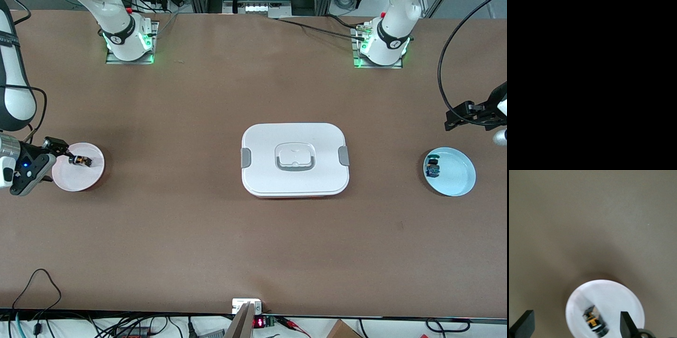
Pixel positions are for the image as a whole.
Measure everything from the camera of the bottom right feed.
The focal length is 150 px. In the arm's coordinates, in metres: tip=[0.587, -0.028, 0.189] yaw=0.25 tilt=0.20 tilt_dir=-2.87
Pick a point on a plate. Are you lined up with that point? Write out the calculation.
Plate: at (617, 298)
Spot straight below the gripper: (599, 276)
Offset right in the picture ≈ 0.045 m
Offset up in the picture ≈ -0.051 m
Picture right, in the arm's axes = (cos(yaw), sin(yaw)) = (cos(0.25), sin(0.25)) = (0.969, 0.247)
Picture up, in the arm's axes = (-sin(yaw), cos(yaw)) = (-0.247, 0.969)
Move = offset right · picture right + offset up · picture up = 0.045 · (0.969, 0.247) + (-0.051) · (-0.247, 0.969) = (0.056, -0.038) m
Target = tip + move = (0.587, -0.028) + (0.056, -0.038) = (0.643, -0.066) m
Distance to move = √(0.056² + (-0.038)²) = 0.068 m
Lined up (within 0.02 m)? 0.068 ≥ 0.02, so no
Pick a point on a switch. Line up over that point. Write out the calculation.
Switch: at (595, 321)
Spot straight below the gripper: (599, 276)
Offset right in the picture ≈ -0.005 m
Offset up in the picture ≈ -0.099 m
Picture right, in the arm's axes = (cos(yaw), sin(yaw)) = (cos(0.25), sin(0.25)) = (0.969, 0.247)
Picture up, in the arm's axes = (-sin(yaw), cos(yaw)) = (-0.247, 0.969)
Move = offset right · picture right + offset up · picture up = -0.005 · (0.969, 0.247) + (-0.099) · (-0.247, 0.969) = (0.020, -0.097) m
Target = tip + move = (0.587, -0.028) + (0.020, -0.097) = (0.607, -0.125) m
Distance to move = √(0.020² + (-0.097)²) = 0.099 m
Lined up before moving (within 0.02 m)? 0.099 ≥ 0.02, so no
